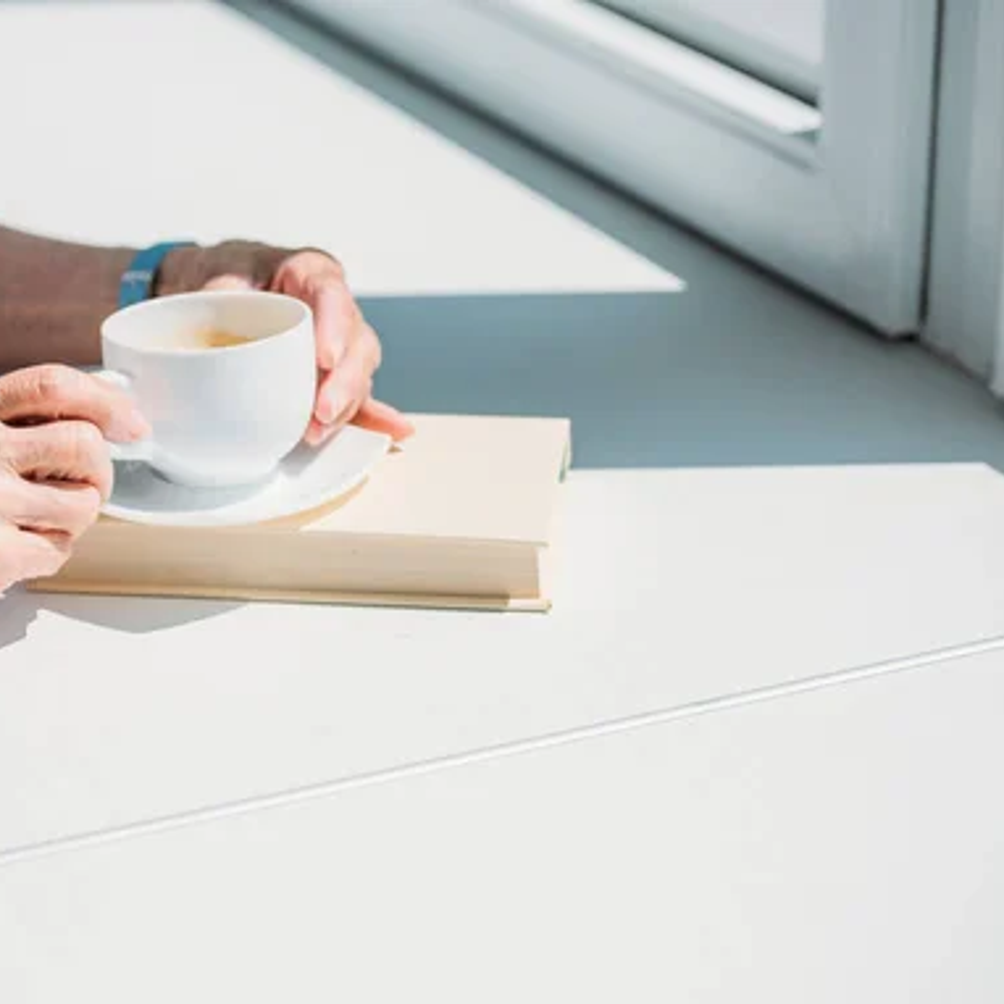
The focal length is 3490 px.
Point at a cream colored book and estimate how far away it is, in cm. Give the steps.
Position in the image: (371, 532)
Endpoints: (35, 590), (555, 495)
Size in pixels = √((555 - 35)² + (590 - 495)²) = 529 px
Physical size ≈ 21.1 cm
Depth = focal length · physical size / size in pixels = 3490 · 21.1 / 529 = 139.2 cm
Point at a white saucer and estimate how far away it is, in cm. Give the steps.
Position in the image: (253, 500)
Endpoints: (106, 513), (382, 458)
Size in pixels = √((382 - 106)² + (513 - 458)²) = 281 px
Physical size ≈ 11.4 cm
Depth = focal length · physical size / size in pixels = 3490 · 11.4 / 281 = 141.6 cm
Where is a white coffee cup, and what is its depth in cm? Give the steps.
Position in the image: (214, 382)
Endpoints: (103, 361), (314, 398)
Size in pixels = √((314 - 103)² + (398 - 361)²) = 214 px
Physical size ≈ 8.4 cm
Depth = focal length · physical size / size in pixels = 3490 · 8.4 / 214 = 137.0 cm
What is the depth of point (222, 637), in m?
1.37
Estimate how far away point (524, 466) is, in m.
1.43
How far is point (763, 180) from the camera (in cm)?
174.2
